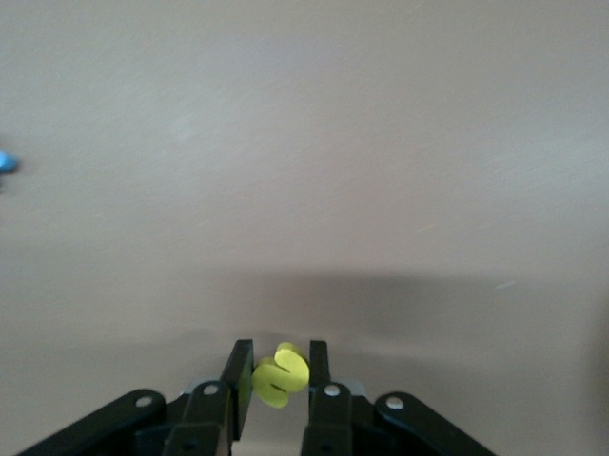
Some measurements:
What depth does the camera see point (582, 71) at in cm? 19.0 cm.
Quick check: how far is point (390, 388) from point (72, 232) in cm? 18.2 cm.
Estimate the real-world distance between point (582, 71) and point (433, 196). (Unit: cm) 10.2 cm.
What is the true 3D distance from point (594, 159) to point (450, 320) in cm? 11.4 cm.
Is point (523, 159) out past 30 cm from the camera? No.
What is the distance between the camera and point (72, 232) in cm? 18.4 cm.
